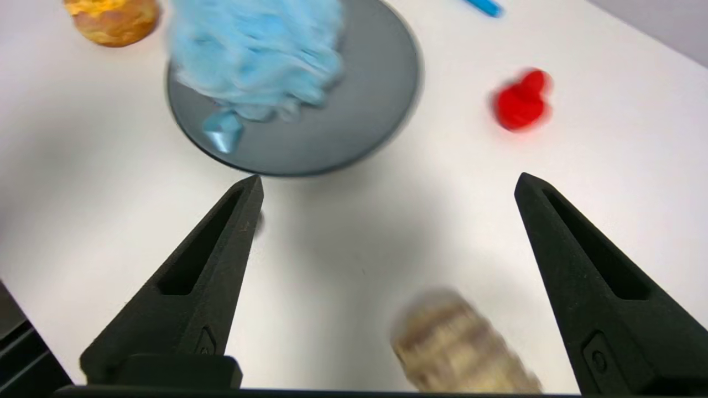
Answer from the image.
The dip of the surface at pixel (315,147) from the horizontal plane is 13 degrees.
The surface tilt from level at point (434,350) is 22 degrees.
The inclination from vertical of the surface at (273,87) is 1 degree.
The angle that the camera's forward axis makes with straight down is 25 degrees.
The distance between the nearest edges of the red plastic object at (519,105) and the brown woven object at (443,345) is 168 millimeters.
